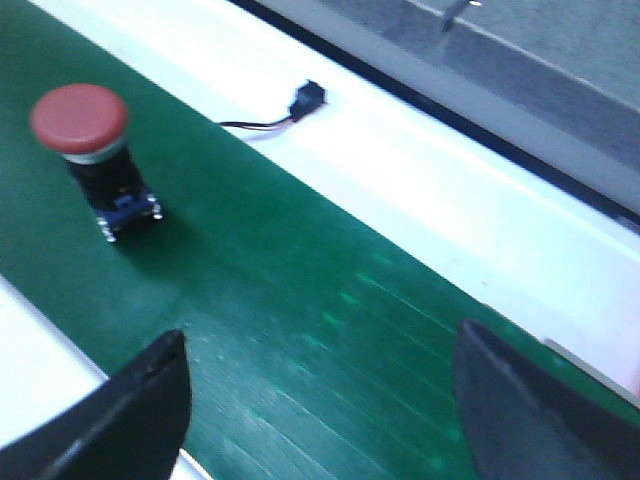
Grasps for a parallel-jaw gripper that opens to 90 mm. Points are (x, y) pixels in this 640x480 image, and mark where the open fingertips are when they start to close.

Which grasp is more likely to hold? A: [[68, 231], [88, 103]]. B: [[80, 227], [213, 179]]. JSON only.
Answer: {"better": "A", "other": "slips"}

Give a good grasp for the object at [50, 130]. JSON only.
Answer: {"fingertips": [[33, 184], [163, 139]]}

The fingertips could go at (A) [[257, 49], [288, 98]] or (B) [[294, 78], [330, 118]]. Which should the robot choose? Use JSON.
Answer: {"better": "B", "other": "misses"}

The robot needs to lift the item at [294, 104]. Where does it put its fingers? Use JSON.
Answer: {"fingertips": [[290, 87], [326, 114]]}

